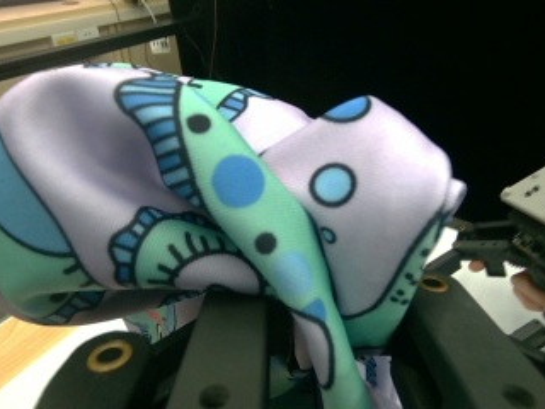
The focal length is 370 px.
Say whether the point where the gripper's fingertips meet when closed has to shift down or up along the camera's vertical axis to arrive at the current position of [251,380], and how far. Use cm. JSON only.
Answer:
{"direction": "down", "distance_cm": 1.8}

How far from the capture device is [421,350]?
2.57 inches

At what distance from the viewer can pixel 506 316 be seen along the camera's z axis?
42.6 centimetres

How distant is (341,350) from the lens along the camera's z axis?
64 millimetres

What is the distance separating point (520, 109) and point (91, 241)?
3.528 ft

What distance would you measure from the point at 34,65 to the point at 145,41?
36.0cm

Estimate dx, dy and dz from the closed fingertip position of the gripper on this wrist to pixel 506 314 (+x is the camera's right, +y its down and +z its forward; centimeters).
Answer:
(26.4, 12.1, 31.4)

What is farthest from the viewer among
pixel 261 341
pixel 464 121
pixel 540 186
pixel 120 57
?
pixel 120 57

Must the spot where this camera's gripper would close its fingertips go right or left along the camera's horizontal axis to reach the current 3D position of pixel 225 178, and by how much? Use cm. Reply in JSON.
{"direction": "left", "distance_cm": 1.9}

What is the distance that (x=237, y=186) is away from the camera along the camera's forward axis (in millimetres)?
63

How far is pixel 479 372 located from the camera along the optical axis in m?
0.054

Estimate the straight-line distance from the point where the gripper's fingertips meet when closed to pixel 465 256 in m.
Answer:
0.303

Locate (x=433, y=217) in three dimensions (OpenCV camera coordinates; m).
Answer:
(0.027, 0.002, 0.061)

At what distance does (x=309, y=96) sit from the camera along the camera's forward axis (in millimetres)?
1316

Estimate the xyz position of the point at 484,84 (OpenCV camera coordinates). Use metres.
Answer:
(0.538, -0.305, 0.927)

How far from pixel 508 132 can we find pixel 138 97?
1081 millimetres

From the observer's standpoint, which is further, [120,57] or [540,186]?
[120,57]

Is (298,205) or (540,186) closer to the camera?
(298,205)

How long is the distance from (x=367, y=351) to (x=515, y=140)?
106.1 centimetres

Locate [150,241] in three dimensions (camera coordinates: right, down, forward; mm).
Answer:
(-22, 7, 67)

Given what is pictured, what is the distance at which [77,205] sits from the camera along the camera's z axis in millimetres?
66

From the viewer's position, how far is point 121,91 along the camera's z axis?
63mm

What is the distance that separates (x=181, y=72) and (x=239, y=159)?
4.892 ft

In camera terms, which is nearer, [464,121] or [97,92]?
[97,92]

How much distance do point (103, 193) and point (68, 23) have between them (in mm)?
1476

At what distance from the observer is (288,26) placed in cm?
125.8

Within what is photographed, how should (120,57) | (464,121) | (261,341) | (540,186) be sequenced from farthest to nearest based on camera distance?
(120,57), (464,121), (540,186), (261,341)
